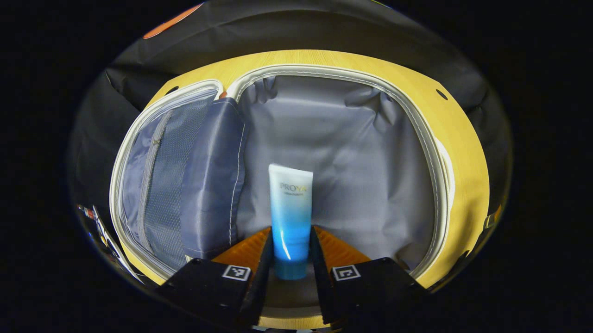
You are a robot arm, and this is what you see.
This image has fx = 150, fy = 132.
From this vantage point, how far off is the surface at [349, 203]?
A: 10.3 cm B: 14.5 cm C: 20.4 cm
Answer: B
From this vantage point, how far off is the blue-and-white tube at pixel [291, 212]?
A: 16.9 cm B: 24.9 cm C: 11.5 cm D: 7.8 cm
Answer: C
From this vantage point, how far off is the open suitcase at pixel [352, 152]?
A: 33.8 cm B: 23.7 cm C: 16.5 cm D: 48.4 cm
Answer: C
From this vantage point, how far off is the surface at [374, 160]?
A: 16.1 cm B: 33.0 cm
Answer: A
